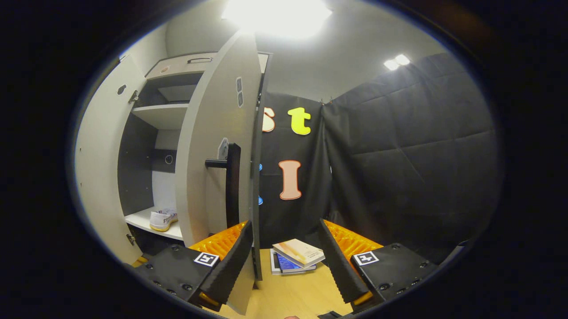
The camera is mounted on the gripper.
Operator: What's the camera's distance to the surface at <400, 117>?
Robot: 52.9 cm
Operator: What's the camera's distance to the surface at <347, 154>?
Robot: 89.3 cm
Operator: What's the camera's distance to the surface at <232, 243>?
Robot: 9.6 cm
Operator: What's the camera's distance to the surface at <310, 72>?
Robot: 117.7 cm
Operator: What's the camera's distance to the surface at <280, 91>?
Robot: 110.5 cm
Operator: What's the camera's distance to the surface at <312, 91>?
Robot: 119.1 cm
